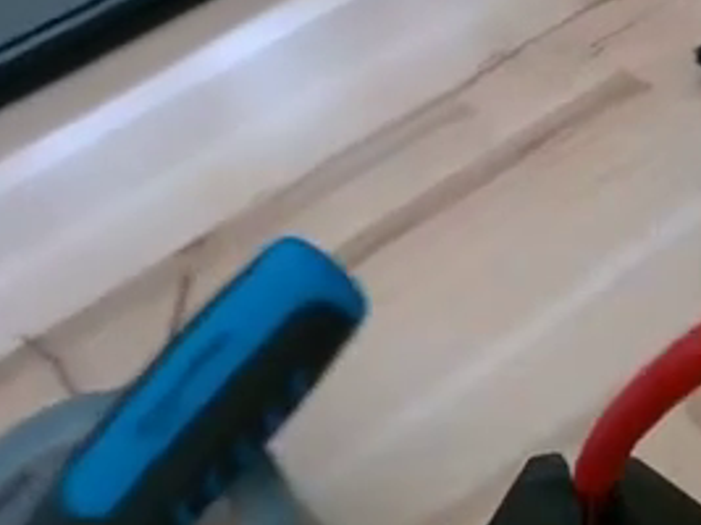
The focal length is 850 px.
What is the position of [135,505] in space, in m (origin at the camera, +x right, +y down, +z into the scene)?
(-0.047, 0.055, 0.195)

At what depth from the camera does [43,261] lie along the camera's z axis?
0.388 metres

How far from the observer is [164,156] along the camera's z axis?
0.412 m

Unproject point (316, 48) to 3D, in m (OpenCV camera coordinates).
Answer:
(-0.014, -0.104, 0.437)

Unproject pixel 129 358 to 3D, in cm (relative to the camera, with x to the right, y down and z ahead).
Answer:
(-8.4, 3.8, 34.7)

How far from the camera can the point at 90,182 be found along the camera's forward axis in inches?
16.17

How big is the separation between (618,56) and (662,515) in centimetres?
35.0

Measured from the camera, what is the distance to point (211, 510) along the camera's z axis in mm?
217

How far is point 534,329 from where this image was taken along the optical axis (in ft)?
1.032

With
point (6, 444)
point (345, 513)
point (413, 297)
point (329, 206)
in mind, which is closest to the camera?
point (6, 444)

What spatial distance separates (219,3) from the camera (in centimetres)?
47.3

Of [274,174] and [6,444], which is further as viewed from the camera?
[274,174]

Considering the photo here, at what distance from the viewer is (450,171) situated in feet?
1.218

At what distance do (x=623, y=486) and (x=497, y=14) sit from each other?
1.220 feet

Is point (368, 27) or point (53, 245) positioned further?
point (368, 27)

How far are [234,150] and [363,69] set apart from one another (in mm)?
73

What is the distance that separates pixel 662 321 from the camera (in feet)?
0.998

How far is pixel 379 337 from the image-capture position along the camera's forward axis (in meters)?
0.327

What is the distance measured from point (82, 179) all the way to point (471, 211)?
0.179m

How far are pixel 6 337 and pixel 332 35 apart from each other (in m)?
0.207

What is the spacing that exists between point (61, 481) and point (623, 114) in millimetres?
277

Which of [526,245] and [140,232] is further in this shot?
[140,232]

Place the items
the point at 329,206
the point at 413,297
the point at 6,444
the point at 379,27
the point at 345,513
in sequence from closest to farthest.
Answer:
the point at 6,444, the point at 345,513, the point at 413,297, the point at 329,206, the point at 379,27
